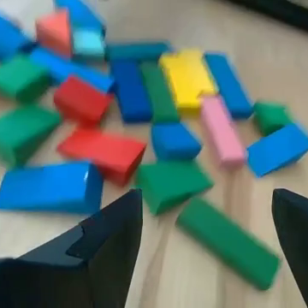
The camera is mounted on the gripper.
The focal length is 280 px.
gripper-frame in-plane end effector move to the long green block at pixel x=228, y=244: Right by 0.02m and down by 0.06m
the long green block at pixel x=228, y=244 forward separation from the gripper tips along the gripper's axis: 0.06m
